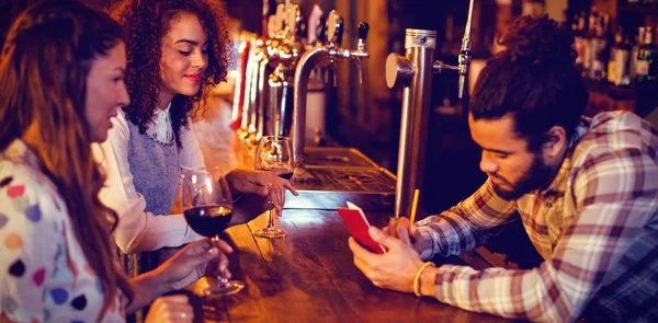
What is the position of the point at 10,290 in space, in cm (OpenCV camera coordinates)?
(-52, 21, 120)

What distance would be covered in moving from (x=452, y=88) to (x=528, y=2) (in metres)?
0.97

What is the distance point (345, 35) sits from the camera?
10016 millimetres

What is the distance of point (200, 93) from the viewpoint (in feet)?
8.66

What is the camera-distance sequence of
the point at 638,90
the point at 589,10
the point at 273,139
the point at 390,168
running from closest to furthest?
the point at 273,139, the point at 638,90, the point at 589,10, the point at 390,168

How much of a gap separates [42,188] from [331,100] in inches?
196

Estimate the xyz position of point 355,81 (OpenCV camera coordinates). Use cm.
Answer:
(36, -108, 987)

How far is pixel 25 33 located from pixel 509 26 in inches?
39.3

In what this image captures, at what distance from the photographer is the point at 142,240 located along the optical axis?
197 centimetres

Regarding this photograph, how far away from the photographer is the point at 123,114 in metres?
2.24

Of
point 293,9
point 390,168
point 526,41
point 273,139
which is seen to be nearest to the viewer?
point 526,41

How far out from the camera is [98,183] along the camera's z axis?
1.47 metres

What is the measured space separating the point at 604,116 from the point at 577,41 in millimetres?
3617

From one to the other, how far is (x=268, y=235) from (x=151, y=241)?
0.31m

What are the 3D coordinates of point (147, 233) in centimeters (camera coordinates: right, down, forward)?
(-49, 19, 197)

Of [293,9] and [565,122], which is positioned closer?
[565,122]

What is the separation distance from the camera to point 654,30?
430 cm

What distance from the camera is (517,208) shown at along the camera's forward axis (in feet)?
6.32

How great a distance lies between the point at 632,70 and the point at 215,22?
9.27 ft

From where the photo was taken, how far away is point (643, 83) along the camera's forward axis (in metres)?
4.10

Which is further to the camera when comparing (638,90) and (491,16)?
(491,16)

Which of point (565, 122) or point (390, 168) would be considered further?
point (390, 168)

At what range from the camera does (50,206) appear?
1.24 m
